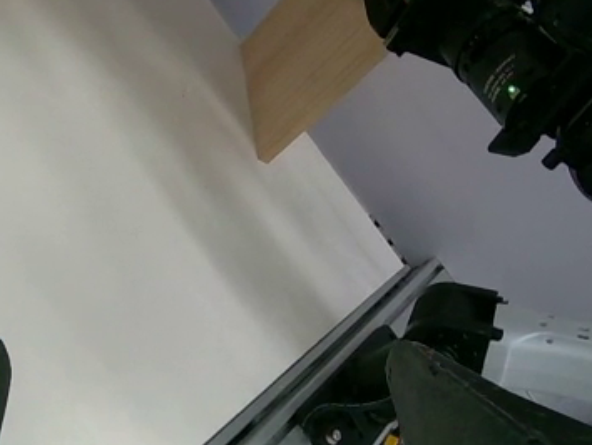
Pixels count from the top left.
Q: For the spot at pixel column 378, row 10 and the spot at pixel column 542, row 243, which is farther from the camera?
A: the spot at pixel column 542, row 243
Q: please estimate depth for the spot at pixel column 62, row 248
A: 478 millimeters
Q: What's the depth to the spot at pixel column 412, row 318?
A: 565 millimeters
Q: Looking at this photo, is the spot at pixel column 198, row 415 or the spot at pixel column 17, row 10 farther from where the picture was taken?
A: the spot at pixel column 17, row 10
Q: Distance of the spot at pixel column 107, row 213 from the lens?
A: 530 millimeters
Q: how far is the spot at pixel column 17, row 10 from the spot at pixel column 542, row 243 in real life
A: 643 millimeters
